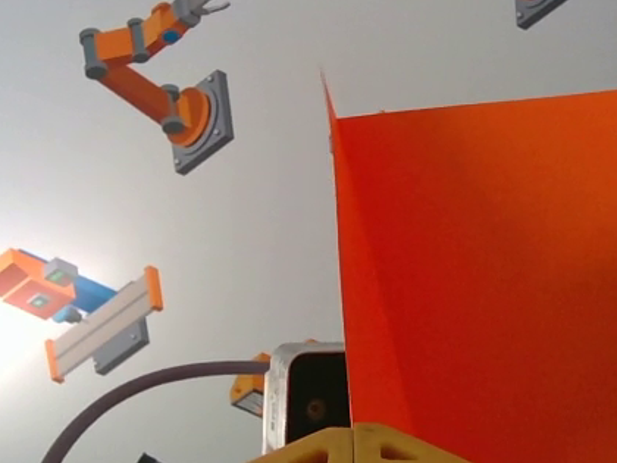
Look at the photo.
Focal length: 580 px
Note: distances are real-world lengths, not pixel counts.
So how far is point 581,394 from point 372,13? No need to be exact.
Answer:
59 cm
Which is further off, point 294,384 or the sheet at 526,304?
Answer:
Point 294,384
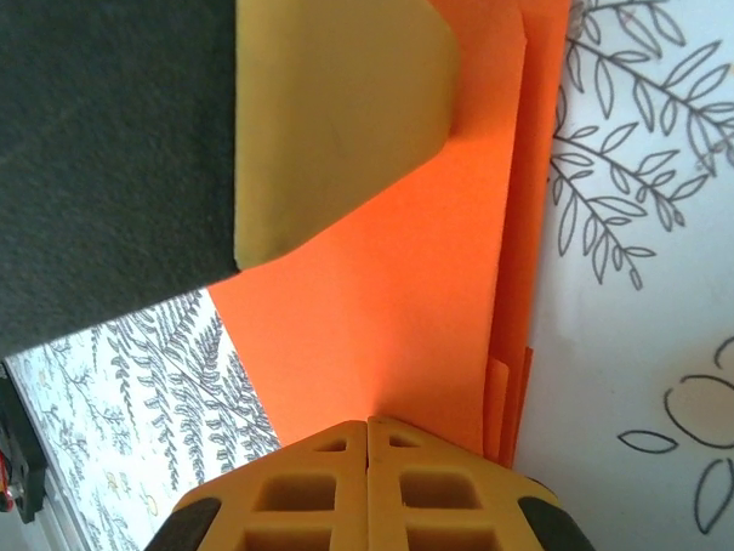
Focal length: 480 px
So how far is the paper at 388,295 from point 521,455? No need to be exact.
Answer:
3 cm
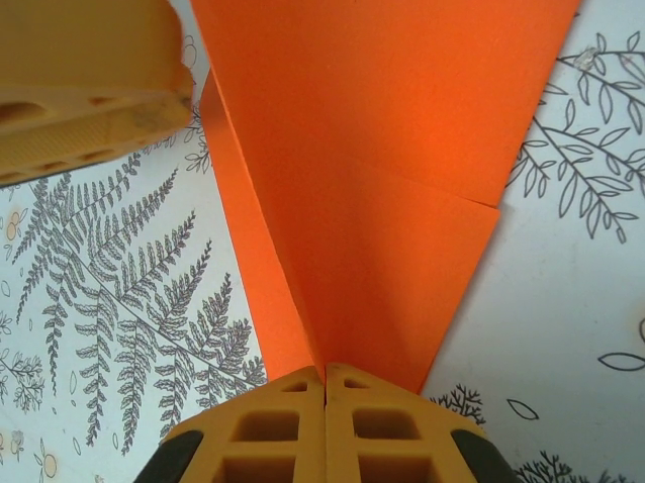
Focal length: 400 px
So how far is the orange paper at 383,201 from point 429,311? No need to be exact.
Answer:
3 cm
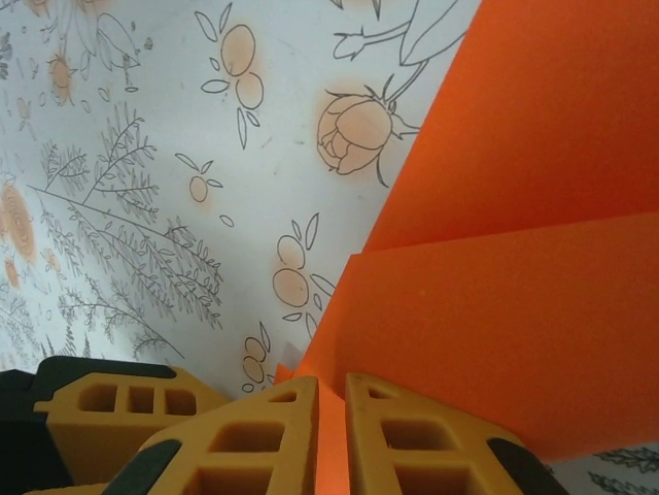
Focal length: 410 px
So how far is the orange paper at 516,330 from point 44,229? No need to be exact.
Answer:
23 cm
